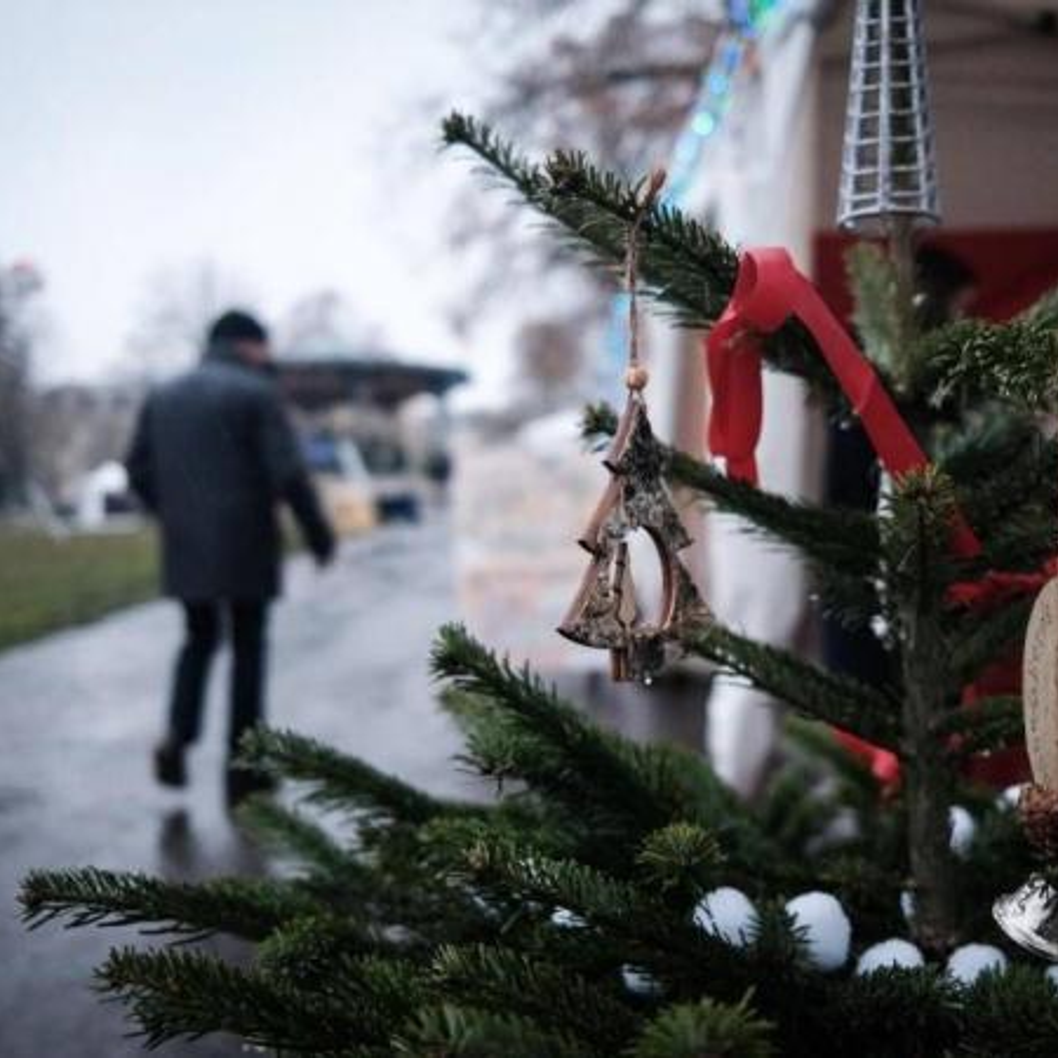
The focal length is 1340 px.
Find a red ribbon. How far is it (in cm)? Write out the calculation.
Position in the image: (845, 360)
Edges: (727, 304), (976, 553)
Size in the image = √((976 − 727)² + (553 − 304)²) = 352 px
Real size ≈ 13.3 cm
Distance = focal length × real size ÷ size in the image = 1340 × 13.3 ÷ 352 = 50.6 cm
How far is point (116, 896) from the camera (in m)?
0.513
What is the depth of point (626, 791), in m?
0.541
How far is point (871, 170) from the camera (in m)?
0.557
